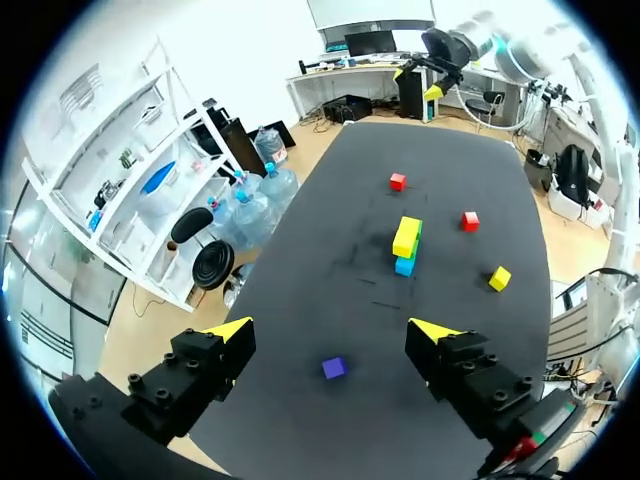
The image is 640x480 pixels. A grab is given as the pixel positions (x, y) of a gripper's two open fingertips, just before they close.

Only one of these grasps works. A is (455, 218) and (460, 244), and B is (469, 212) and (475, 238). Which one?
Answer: B

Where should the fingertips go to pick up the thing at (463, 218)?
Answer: [[454, 213], [481, 237]]

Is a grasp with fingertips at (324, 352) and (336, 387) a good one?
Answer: Yes

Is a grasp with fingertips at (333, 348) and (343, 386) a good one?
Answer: Yes

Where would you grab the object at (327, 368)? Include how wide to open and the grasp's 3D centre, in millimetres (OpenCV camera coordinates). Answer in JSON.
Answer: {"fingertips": [[321, 371], [352, 363]], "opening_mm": 54, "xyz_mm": [12, 206, 307]}

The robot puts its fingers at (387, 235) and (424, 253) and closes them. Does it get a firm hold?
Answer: Yes

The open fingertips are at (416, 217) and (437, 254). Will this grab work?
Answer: No

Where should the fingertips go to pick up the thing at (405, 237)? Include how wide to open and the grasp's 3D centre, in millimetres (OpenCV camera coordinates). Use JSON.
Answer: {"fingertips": [[391, 239], [420, 247]], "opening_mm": 53, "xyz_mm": [132, -2, 347]}

